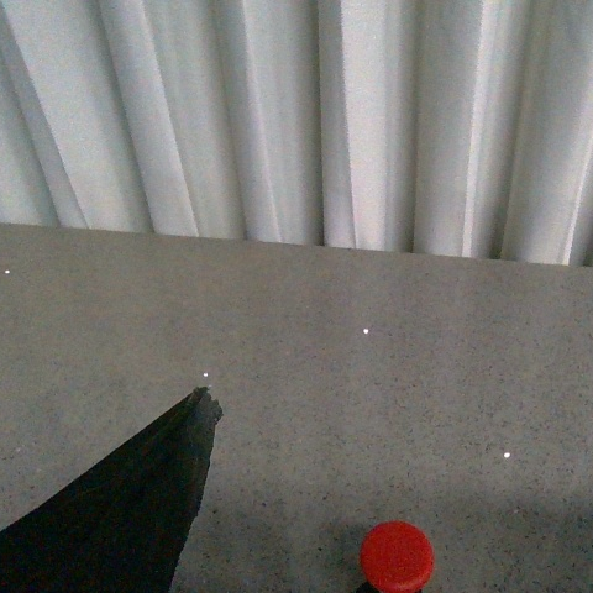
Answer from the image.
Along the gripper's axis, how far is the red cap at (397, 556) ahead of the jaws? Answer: Roughly 72 millimeters.
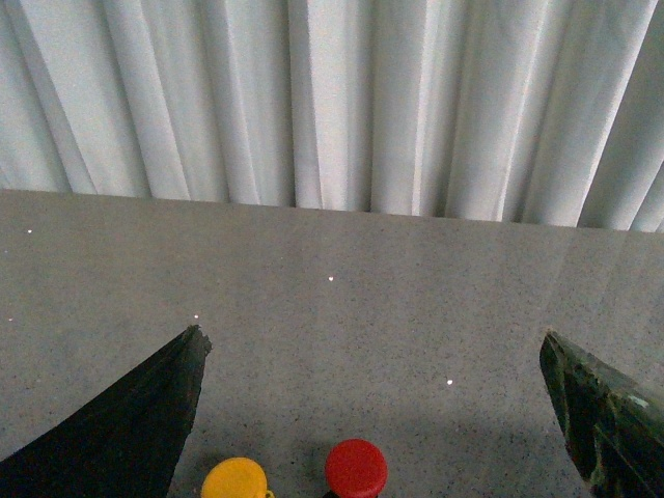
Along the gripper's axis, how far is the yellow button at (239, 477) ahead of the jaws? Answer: Roughly 68 millimeters.
